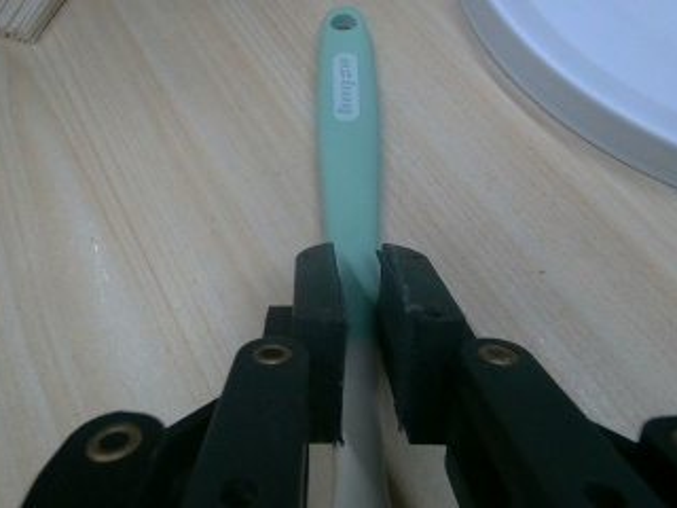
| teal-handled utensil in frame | yep |
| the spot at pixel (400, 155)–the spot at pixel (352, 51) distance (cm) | 3 |
